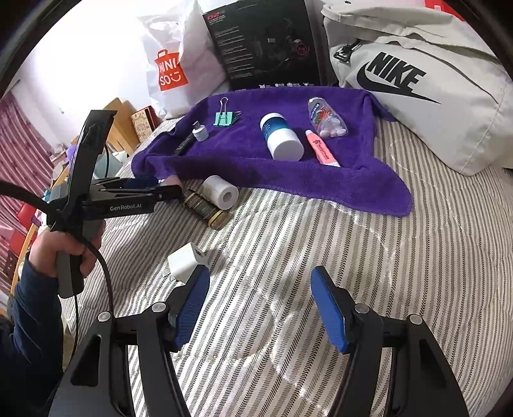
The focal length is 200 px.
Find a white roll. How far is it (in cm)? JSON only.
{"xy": [223, 194], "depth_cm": 19.7}
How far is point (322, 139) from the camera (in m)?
0.23
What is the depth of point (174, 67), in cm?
29.4
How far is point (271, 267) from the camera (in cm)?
16.3
